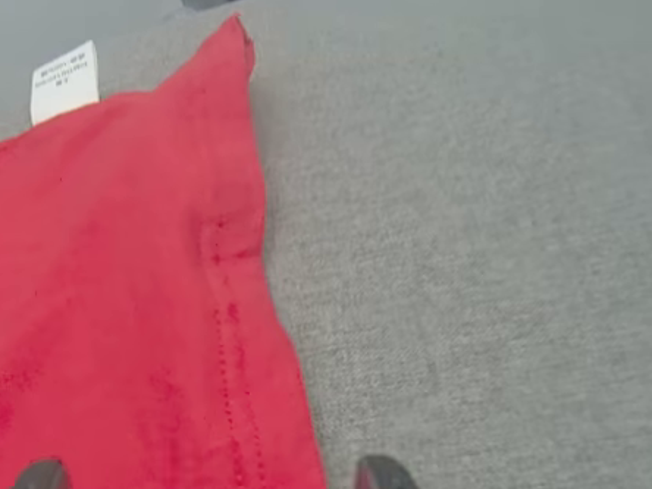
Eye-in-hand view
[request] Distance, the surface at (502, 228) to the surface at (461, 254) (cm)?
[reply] 1.2
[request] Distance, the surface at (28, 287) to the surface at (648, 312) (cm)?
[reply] 15.4
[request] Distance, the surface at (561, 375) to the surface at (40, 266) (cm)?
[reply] 13.9
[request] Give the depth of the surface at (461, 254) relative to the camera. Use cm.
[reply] 18.6
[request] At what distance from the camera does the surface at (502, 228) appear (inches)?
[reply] 7.5
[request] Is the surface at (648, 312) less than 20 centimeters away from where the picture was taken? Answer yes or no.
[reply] Yes.
